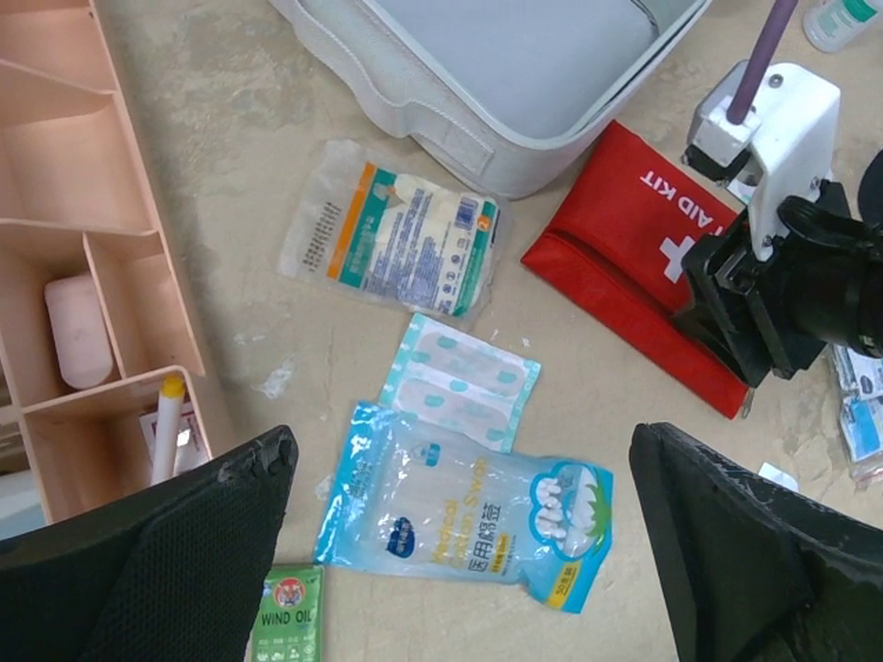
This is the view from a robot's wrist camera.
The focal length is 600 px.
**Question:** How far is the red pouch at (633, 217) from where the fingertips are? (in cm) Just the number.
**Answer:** 29.3

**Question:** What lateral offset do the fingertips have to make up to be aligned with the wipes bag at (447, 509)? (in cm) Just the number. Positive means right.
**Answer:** -2.7

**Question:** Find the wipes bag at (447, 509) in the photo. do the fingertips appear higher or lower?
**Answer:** higher

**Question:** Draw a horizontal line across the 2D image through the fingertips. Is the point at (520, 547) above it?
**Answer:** no

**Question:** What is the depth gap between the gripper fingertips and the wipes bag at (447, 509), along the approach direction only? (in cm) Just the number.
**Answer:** 7.8

